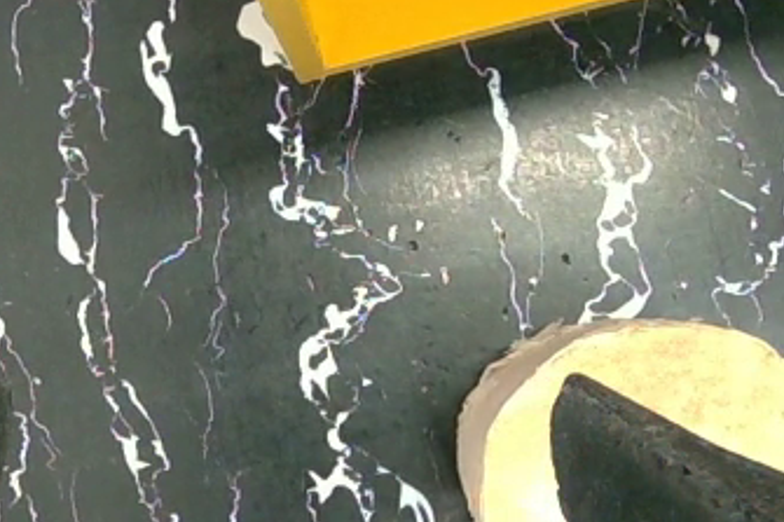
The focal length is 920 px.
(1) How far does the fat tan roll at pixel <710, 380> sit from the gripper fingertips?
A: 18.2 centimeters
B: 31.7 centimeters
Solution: A
